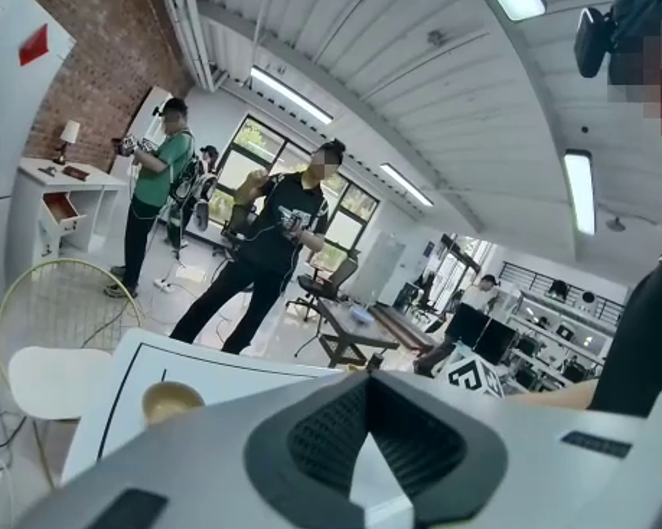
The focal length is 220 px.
**Question:** What's the z-distance of the point at (x=506, y=340) from the camera? Measure in m.
**Answer:** 1.86 m

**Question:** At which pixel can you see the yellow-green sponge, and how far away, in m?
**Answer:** Not in view

